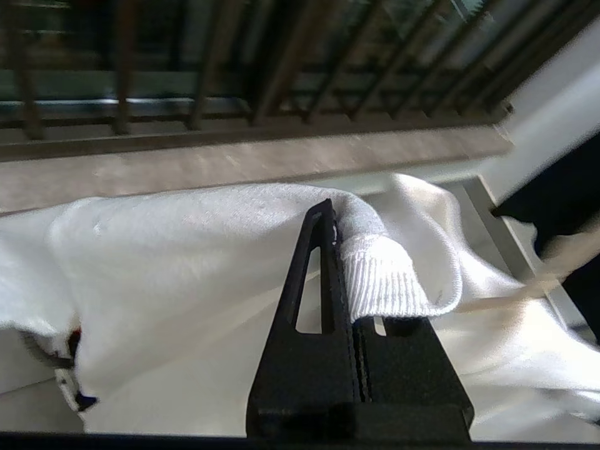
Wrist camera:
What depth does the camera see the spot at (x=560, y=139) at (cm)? 119.5 centimeters
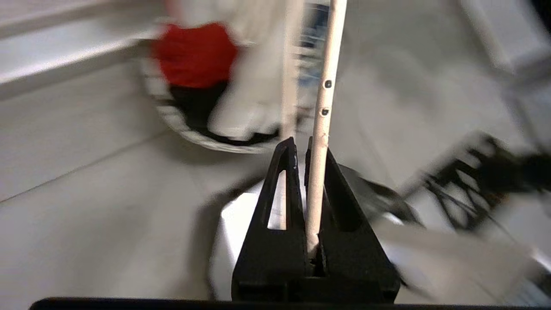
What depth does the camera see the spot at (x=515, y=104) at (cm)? 124.5 centimeters
